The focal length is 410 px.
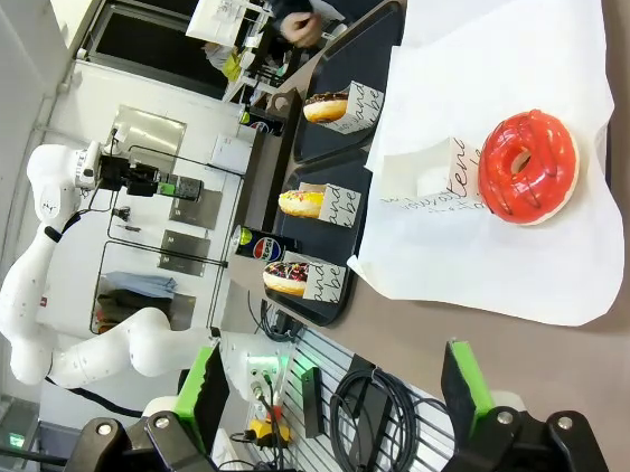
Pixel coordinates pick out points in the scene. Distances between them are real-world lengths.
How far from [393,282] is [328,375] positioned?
1.580ft

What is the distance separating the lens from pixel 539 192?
0.265 metres

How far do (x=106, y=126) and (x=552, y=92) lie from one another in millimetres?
4201

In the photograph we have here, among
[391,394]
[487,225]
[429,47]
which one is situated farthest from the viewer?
[391,394]

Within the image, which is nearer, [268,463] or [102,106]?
[268,463]

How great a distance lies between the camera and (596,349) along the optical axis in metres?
0.229

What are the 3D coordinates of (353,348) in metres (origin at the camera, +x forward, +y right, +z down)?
(0.502, 0.048, 0.143)

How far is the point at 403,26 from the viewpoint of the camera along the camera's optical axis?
565 millimetres

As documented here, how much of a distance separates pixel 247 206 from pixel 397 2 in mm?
654

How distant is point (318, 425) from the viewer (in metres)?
0.791

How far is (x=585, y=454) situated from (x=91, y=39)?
4661 mm

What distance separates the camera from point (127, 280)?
386.1 centimetres

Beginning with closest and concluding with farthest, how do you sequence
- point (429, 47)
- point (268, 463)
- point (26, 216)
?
1. point (429, 47)
2. point (268, 463)
3. point (26, 216)

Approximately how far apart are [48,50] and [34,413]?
12.009 feet

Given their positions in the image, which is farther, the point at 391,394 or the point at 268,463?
the point at 268,463

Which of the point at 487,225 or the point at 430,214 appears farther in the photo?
the point at 430,214

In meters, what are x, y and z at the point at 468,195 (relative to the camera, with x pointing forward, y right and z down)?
(0.326, 0.130, -0.035)

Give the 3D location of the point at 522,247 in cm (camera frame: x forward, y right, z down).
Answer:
(29.3, 16.4, 0.9)

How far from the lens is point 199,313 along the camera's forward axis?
4.207m

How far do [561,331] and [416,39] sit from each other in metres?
0.399

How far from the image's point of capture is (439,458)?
0.501 m

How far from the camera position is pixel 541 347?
273 mm

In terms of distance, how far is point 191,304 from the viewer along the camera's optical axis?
417.4 centimetres
